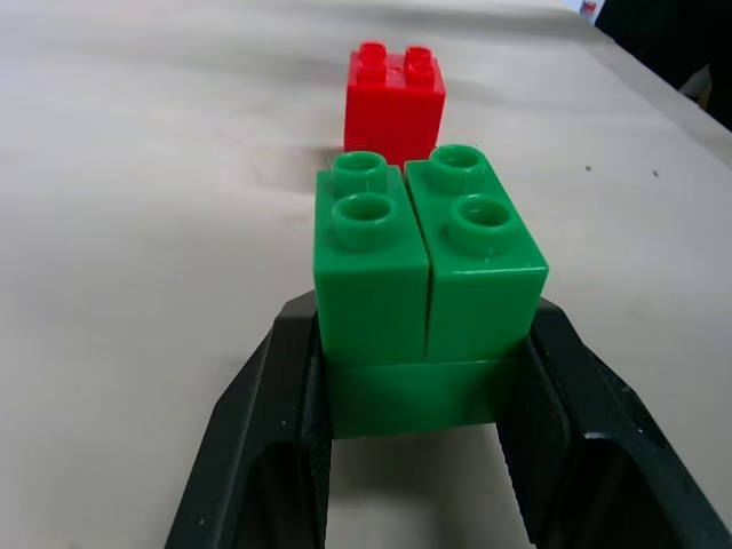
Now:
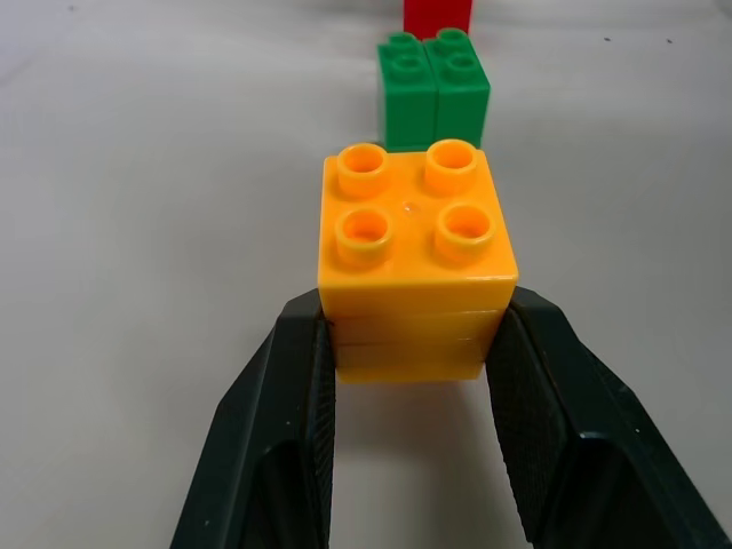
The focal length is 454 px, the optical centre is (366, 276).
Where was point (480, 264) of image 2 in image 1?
moved
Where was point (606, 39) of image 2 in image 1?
[571, 170]
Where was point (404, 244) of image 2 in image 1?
moved
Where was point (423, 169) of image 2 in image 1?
moved
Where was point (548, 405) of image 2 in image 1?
on the gripper
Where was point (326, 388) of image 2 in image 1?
on the gripper
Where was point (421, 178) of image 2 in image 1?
moved
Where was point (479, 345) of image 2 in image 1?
on the gripper
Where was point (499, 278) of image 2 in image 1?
moved
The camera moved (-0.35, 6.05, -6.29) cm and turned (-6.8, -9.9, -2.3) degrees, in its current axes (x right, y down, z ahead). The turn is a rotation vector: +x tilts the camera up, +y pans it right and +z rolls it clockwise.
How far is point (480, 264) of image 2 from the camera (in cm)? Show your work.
Same point in image 1: it moved, so can't triangulate
Depth ≈ 7.6 cm
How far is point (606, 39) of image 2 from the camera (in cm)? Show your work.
Same point in image 1: (571, 170)
Lens distortion: small
Without the rotation = (571, 170) rotated by (6.8, 9.9, 2.3) degrees = (691, 108)
Parallax in x = 691 − 606 = 85 px
Pixels from centre = 691 − 366 = 325 px
Depth = (focal length × move right − pixels from centre × move ahead) / parallax = (454 × (-0.35) − 325 × (-6.29)) / 85 = (-158.9 − (-2044.25)) / 85 = 1885.35 / 85 = 22.2 cm
